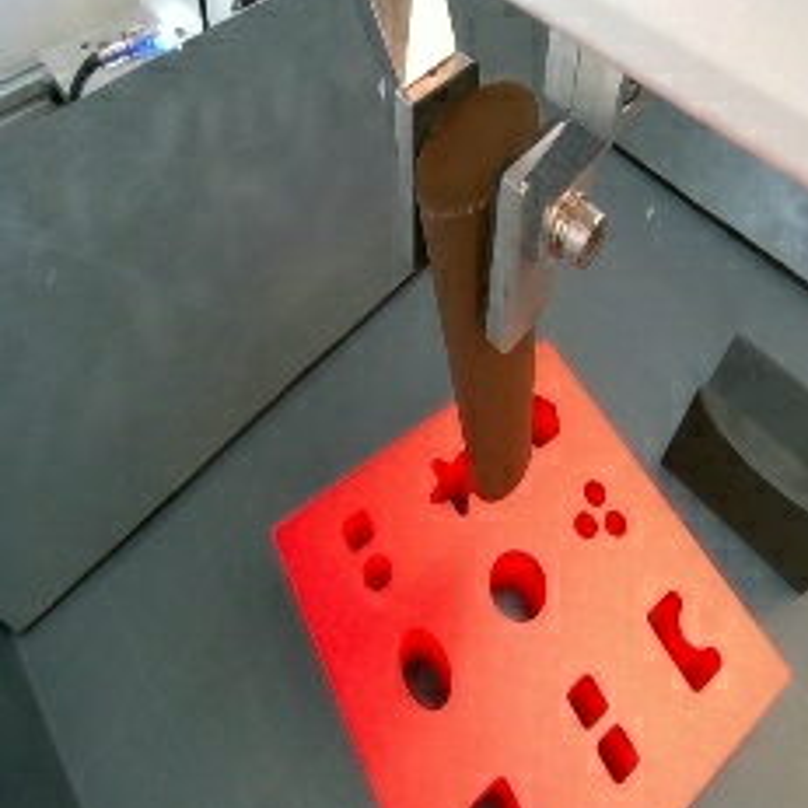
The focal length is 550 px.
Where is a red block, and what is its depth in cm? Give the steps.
Position in the image: (522, 659)
Edge pixels: (361, 755), (683, 525)
Span in pixels = √((683 - 361)² + (755 - 525)²) = 396 px
Physical span ≈ 22.9 cm
Depth = focal length × physical span / span in pixels = 550 × 22.9 / 396 = 31.8 cm
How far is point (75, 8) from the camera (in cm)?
68.9
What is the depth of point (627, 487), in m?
0.37
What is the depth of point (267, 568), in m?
0.39
